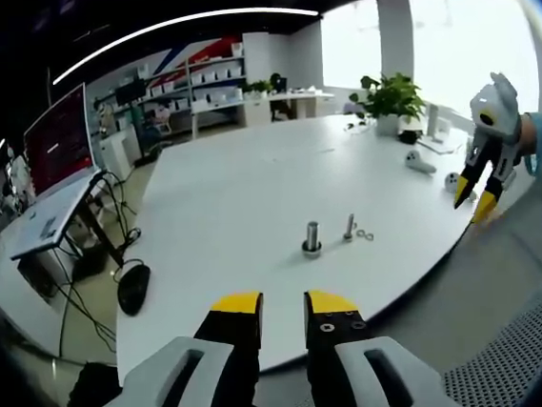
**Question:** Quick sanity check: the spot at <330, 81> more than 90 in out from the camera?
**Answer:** yes

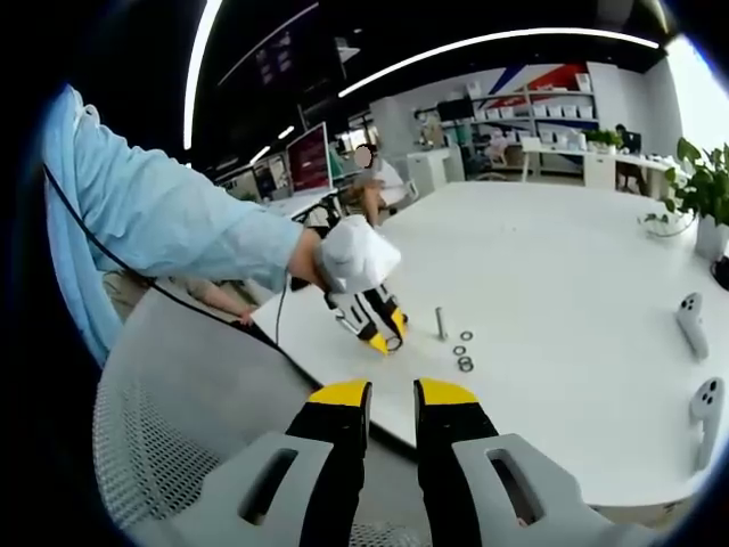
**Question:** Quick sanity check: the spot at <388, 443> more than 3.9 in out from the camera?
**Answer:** yes

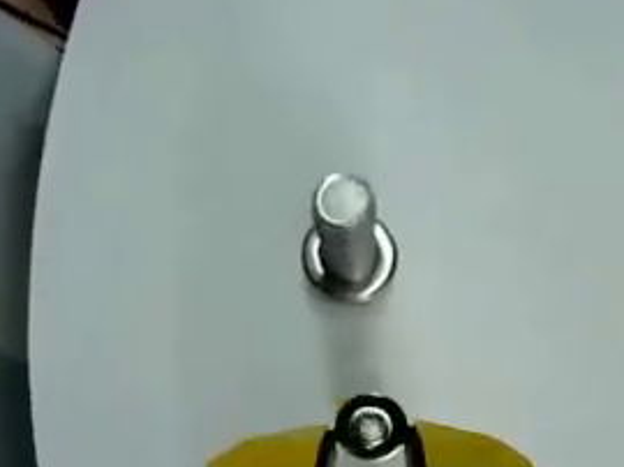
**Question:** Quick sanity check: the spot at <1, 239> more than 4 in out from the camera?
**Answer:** yes

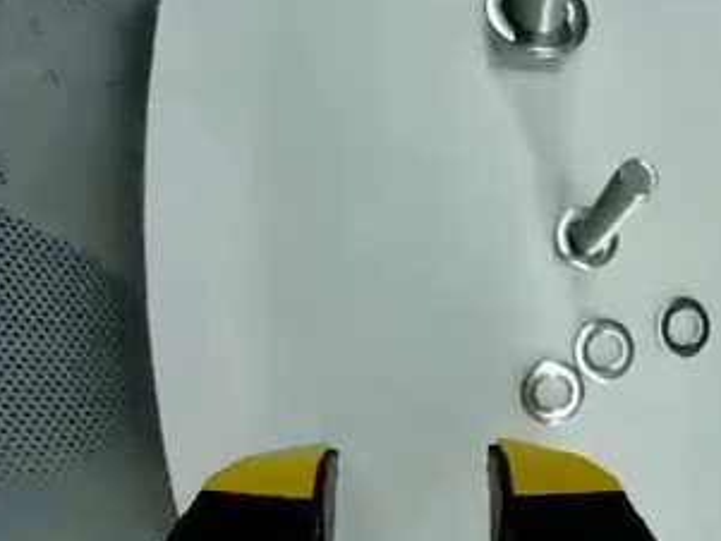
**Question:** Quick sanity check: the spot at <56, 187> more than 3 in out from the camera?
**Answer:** yes

